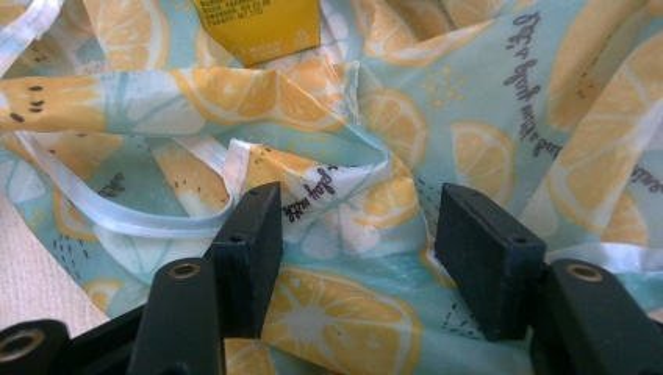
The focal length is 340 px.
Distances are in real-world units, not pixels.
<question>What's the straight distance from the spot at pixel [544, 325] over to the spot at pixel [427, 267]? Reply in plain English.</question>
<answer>I'd say 1.4 in.</answer>
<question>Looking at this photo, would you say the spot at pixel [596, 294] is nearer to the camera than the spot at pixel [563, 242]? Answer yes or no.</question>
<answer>Yes.</answer>
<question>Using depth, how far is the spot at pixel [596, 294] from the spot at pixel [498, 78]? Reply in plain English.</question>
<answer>Around 3.3 in.</answer>
